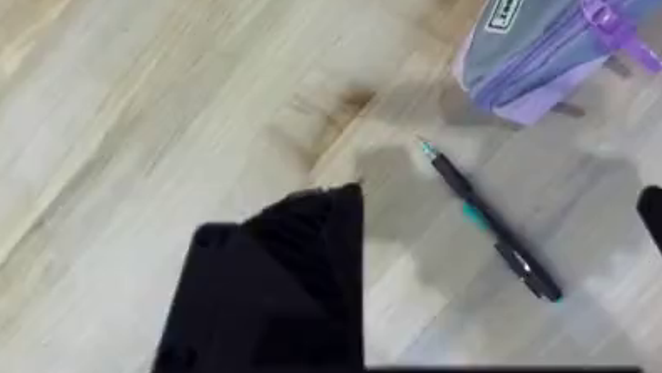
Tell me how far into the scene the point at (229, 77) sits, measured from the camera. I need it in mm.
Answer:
Estimated at 456mm.
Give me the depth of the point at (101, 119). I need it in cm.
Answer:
47.7cm from the camera.
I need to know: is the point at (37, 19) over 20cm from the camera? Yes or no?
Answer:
Yes
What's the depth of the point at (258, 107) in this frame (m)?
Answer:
Depth: 0.453m.
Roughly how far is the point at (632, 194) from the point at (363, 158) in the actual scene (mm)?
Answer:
Just about 187mm.
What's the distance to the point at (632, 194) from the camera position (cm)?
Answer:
I'd estimate 40.6cm.
